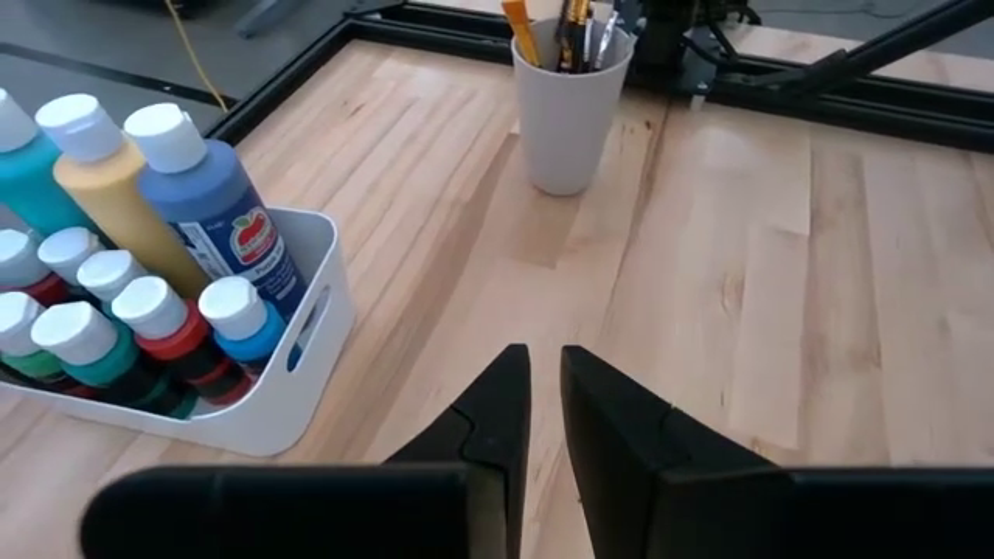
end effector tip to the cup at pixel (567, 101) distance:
28.6 cm
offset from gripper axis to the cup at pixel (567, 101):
Right 3.5 cm / up 5.5 cm
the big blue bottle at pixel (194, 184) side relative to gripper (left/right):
Left
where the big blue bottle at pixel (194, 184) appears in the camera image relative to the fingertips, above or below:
Above
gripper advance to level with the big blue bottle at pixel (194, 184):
15.2 cm
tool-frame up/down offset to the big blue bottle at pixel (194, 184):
Up 1.8 cm
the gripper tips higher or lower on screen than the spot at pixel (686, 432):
Higher
